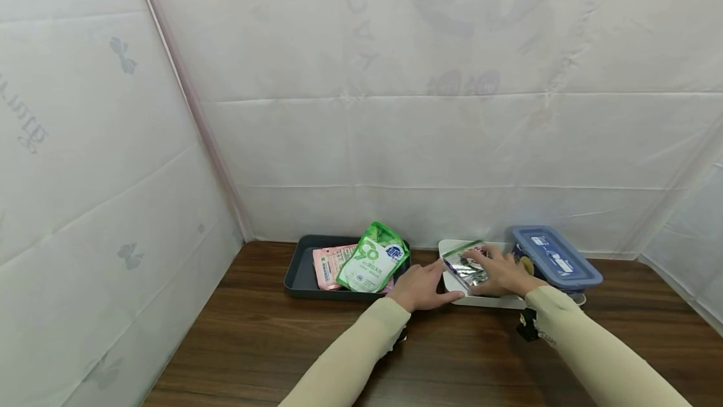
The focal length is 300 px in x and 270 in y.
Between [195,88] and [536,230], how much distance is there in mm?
749

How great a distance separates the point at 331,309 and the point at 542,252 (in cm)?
45.0

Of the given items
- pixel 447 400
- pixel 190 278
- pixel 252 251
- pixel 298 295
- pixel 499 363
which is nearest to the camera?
pixel 447 400

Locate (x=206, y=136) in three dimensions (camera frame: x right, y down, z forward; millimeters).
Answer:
(-302, -143, 591)

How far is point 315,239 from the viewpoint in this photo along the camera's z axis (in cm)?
71.9

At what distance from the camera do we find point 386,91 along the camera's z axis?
1.682ft

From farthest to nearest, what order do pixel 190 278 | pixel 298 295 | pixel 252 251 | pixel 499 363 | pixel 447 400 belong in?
pixel 252 251
pixel 298 295
pixel 190 278
pixel 499 363
pixel 447 400

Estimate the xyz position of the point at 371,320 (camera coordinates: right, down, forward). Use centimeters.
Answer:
(1.5, 19.7, 45.4)

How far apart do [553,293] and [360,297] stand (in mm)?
346

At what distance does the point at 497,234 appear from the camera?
2.359 feet

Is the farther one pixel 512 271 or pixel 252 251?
pixel 252 251

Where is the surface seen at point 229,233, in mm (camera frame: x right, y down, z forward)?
(-310, 78, 703)

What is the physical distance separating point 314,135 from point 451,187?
1.001 feet

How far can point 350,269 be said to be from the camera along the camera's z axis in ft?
2.033

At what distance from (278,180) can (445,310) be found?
464 millimetres

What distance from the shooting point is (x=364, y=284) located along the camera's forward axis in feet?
2.008

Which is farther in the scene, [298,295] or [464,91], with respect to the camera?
[298,295]

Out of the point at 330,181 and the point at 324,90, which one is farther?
the point at 330,181

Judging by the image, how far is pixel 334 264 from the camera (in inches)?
25.72

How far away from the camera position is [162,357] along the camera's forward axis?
1.638 ft

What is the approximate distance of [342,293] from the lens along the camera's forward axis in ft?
2.051

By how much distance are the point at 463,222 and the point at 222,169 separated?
0.550 m

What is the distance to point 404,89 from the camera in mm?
508
